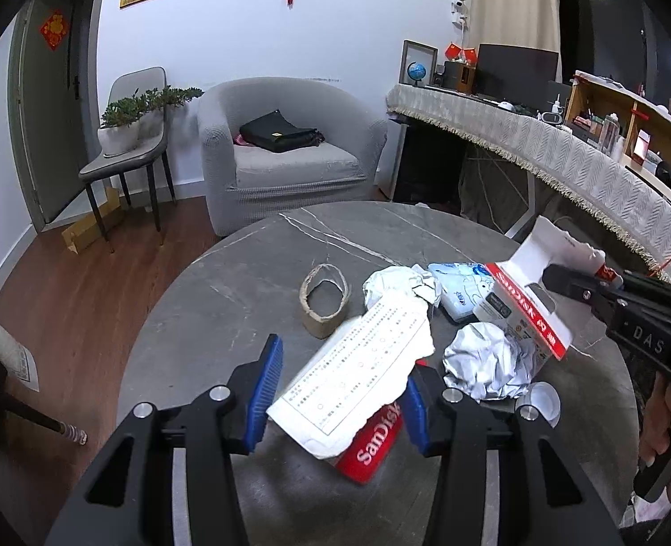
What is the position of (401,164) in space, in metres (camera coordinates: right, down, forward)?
(0.369, -0.604, 1.416)

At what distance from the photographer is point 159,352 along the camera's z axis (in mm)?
158

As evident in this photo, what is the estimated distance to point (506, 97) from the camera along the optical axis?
1022 mm

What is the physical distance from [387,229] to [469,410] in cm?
25.8

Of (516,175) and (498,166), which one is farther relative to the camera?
(498,166)

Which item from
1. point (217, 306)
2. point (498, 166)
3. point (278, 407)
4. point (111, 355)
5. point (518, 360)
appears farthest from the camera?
point (498, 166)

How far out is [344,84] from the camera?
4.187ft

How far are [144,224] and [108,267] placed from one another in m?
0.360

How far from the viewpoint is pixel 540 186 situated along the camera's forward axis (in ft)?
2.830

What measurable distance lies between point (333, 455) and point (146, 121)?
1519 millimetres

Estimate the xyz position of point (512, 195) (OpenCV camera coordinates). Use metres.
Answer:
(0.949, -0.416, 1.199)

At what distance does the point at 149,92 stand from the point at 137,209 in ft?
2.402

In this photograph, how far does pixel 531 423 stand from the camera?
0.056 metres

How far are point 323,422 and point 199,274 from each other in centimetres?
19.0

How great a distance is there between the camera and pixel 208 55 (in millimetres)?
950

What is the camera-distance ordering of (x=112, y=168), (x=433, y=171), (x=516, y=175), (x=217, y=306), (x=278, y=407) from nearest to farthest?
(x=278, y=407) < (x=217, y=306) < (x=112, y=168) < (x=516, y=175) < (x=433, y=171)

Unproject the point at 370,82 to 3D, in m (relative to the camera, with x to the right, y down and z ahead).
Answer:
(0.205, -1.104, 1.298)

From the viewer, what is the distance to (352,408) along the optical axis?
8.2 cm

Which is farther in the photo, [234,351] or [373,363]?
[234,351]

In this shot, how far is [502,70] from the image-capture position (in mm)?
980

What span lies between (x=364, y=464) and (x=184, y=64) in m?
1.627

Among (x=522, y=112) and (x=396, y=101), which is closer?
(x=522, y=112)

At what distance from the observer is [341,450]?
0.237 ft
